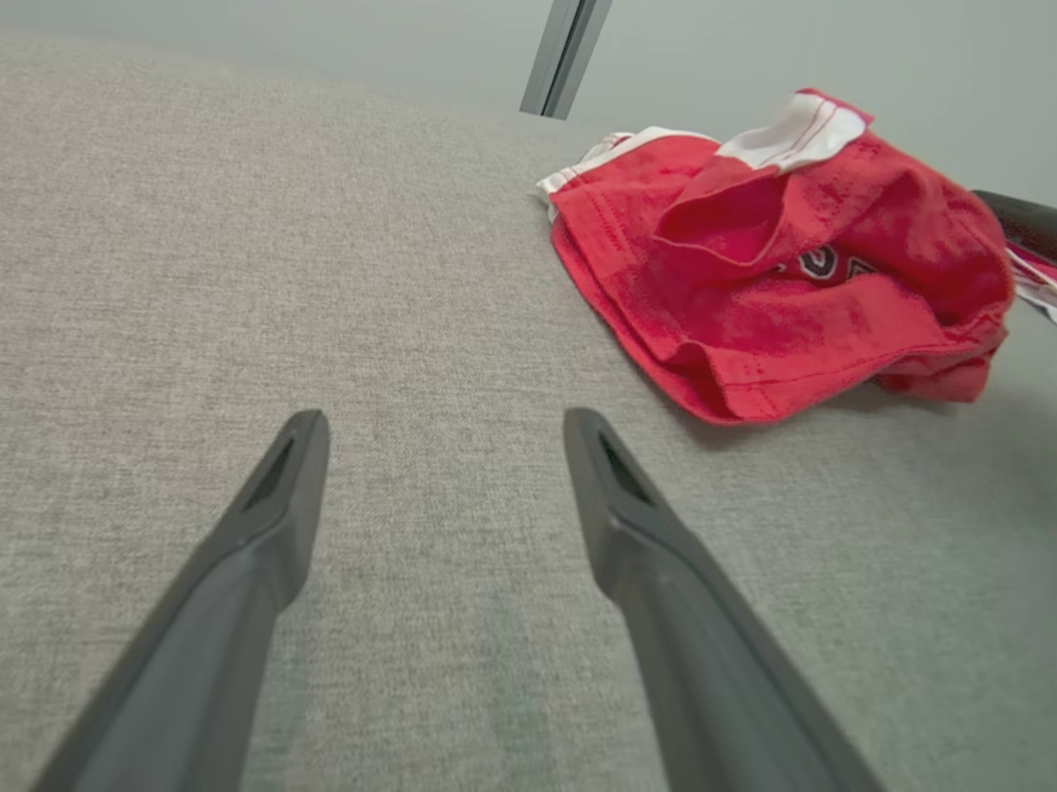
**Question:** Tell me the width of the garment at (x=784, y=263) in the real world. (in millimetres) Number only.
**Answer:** 143

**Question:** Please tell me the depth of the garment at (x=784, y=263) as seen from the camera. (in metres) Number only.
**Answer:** 0.202

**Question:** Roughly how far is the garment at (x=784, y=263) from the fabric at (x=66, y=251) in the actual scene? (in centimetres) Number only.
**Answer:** 23.8

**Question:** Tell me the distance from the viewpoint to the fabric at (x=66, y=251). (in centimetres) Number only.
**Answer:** 18.7

